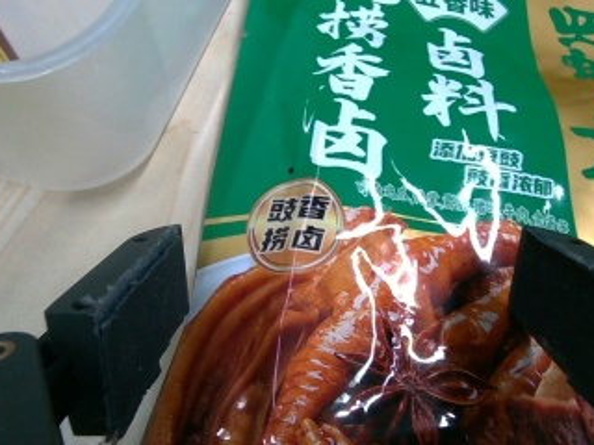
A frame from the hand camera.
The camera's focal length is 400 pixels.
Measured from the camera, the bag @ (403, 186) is 10.8 centimeters away.
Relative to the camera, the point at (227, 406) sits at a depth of 8.5 centimeters.
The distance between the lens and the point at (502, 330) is 8.4 centimeters.
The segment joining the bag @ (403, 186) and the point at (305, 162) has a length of 2.8 centimeters.
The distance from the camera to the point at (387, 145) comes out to 11.3 centimeters.
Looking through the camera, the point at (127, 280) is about 6.7 centimeters away.
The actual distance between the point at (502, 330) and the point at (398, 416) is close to 2.9 centimeters.
